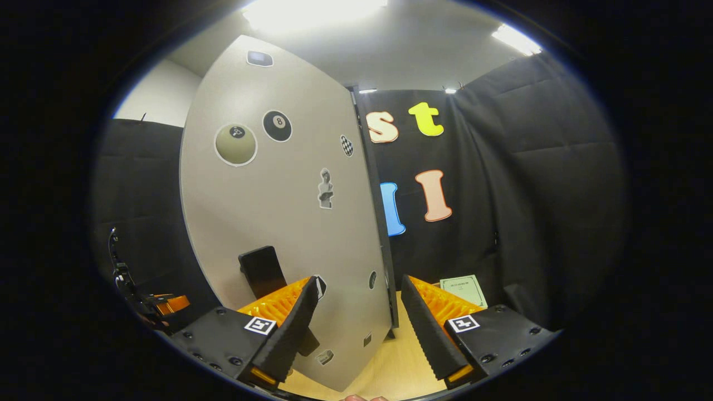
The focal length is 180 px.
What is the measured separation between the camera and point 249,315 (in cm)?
6.5

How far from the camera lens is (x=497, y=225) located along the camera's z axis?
2.358ft

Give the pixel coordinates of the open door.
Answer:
(278,222)

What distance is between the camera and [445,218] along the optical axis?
0.913 meters

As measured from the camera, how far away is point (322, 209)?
24.2 centimetres

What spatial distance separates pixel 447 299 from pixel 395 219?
32.44 inches

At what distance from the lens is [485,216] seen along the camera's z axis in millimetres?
808

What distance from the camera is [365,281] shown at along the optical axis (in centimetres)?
32.3

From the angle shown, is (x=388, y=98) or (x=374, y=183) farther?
(x=388, y=98)

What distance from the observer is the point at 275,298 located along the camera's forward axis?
0.330 ft

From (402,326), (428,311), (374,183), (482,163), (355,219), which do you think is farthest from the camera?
(482,163)

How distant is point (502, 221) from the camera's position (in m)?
0.690

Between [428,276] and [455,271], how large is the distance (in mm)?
184

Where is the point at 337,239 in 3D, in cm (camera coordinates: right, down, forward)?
(-3.1, 5.9, 26.4)

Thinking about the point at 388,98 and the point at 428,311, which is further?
the point at 388,98

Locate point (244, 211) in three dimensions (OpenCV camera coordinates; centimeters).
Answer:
(-10.5, 0.7, 14.0)

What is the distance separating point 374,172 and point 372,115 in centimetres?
73.8

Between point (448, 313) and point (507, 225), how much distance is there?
2.998ft
